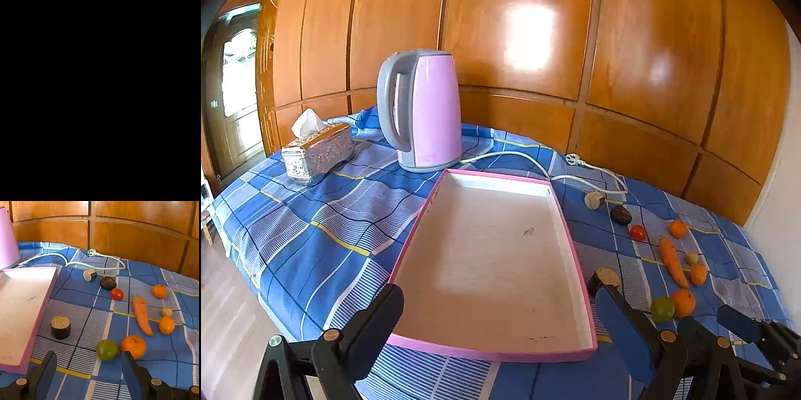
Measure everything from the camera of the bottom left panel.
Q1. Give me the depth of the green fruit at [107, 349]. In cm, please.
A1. Approx. 20.0 cm

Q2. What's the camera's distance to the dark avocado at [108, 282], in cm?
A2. Approx. 35.5 cm

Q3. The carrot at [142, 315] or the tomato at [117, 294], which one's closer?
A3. The carrot

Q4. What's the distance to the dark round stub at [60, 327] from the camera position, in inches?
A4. Approx. 8.9 in

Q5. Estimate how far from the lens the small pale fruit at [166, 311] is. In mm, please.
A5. Approx. 285 mm

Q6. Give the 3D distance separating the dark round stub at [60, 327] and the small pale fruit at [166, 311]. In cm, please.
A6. Approx. 22.8 cm

